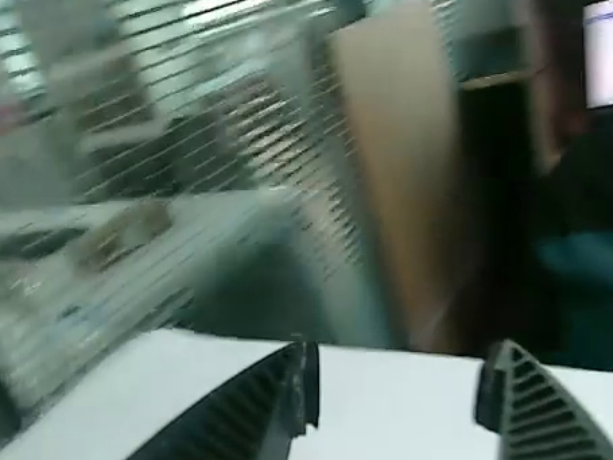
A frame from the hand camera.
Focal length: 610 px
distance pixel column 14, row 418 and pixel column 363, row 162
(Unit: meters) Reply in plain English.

Taking depth into account, pixel column 14, row 418 and pixel column 363, row 162 are 0.688 m apart.

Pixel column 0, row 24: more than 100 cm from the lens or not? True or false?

False

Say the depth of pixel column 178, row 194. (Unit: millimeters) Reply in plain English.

Relative to the camera, pixel column 178, row 194 sits at a depth of 847 mm.

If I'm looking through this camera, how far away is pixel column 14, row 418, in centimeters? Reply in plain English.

From where the picture was taken, pixel column 14, row 418 is about 63.8 cm away.

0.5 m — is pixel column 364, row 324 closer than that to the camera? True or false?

False

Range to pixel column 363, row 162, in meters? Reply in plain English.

From where the picture was taken, pixel column 363, row 162 is about 1.098 m away.

